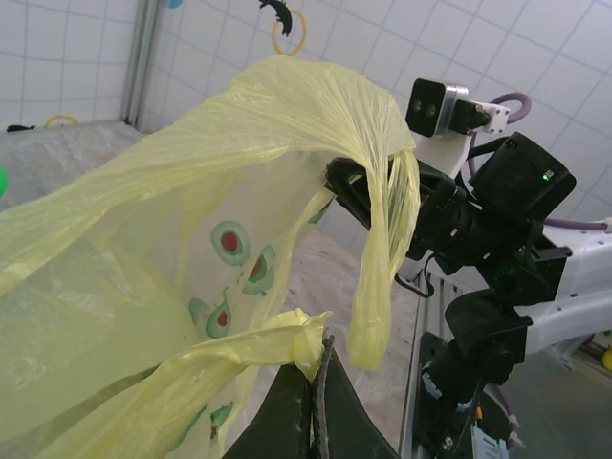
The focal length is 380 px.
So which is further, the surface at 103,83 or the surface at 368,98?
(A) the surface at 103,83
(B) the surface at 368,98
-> (A)
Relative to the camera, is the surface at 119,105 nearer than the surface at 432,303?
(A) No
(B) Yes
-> (A)
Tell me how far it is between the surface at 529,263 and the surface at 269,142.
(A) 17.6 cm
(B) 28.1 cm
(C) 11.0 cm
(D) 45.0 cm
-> (B)
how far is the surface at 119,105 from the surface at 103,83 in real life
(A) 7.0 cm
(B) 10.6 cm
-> (A)
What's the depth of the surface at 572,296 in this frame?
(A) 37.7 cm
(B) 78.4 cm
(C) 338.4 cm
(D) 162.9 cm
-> (A)
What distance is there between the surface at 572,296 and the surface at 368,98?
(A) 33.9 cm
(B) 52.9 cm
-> (A)
